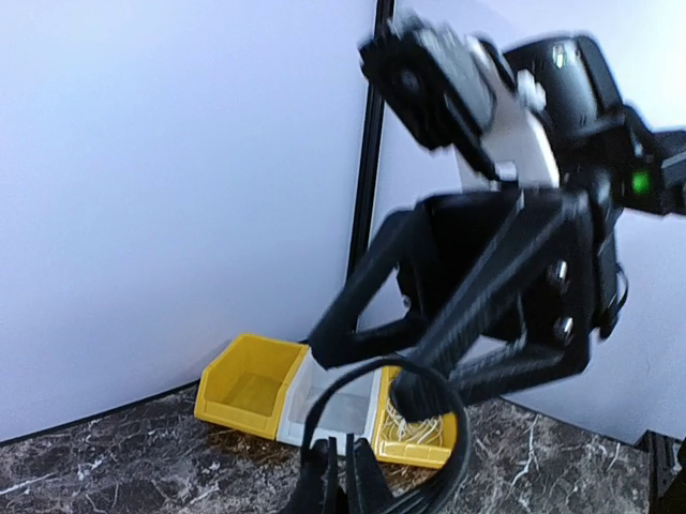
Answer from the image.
the surface at (443,118) z-depth (cm):
12.7
larger camera distance the surface at (109,31) or the surface at (539,420):
surface at (539,420)
depth reading for the surface at (134,67) (cm):
39.5
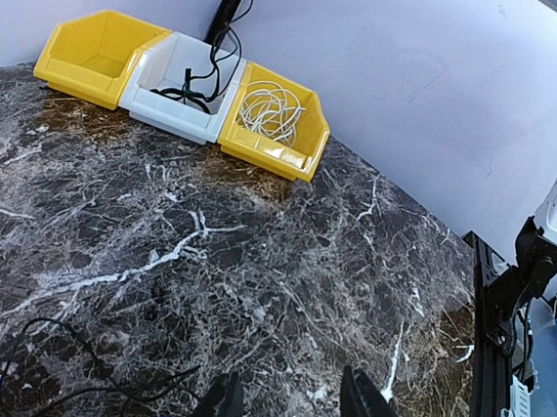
the surface at (187,90) z-depth (cm):
42.5
larger camera distance the surface at (143,71) or the surface at (462,212):
surface at (462,212)
depth reading for the surface at (327,40) (cm):
62.0
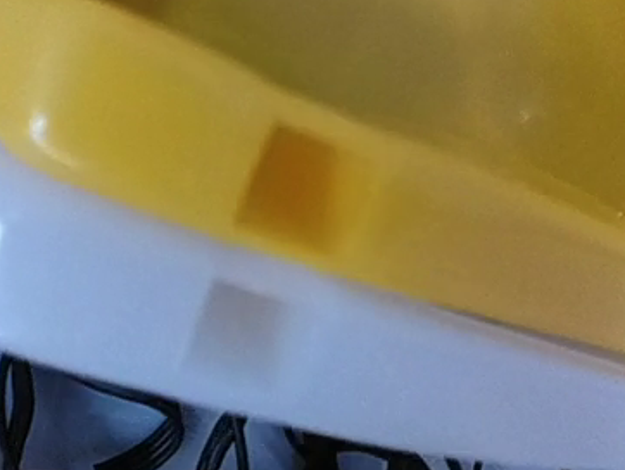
the surface at (622,90) z-depth (cm):
13.3
larger camera distance the surface at (468,28) or the white bin located at (339,351):
surface at (468,28)
depth reading for the surface at (610,415) (cm):
5.0
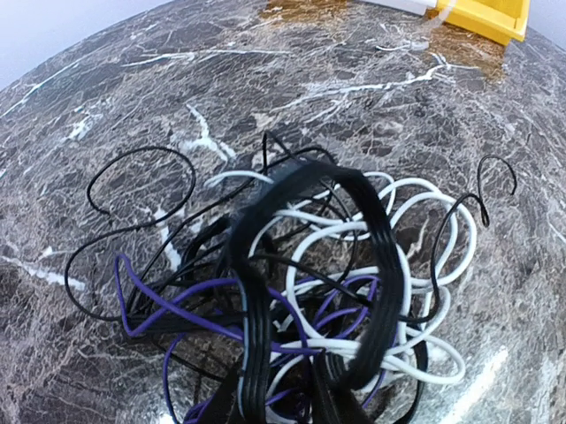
the surface at (244,184) z-depth (cm):
16.5
larger camera distance the surface at (220,107) or the surface at (500,43):
surface at (500,43)
depth reading for the surface at (504,55) (cm):
26.3
